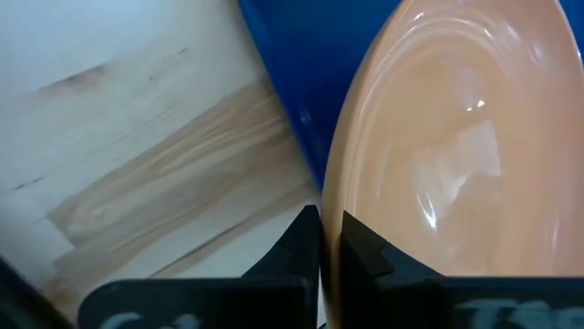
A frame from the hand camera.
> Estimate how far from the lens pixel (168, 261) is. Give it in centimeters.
Somewhere near 22.2 centimeters.
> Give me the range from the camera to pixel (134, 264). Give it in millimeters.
212 millimeters or so.
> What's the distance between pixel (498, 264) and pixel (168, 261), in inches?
8.6 inches or so.
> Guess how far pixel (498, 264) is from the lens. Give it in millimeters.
Roughly 165 millimeters from the viewpoint.
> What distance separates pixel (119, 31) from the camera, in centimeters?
About 17.5 centimeters from the camera.
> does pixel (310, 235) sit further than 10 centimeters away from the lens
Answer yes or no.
no
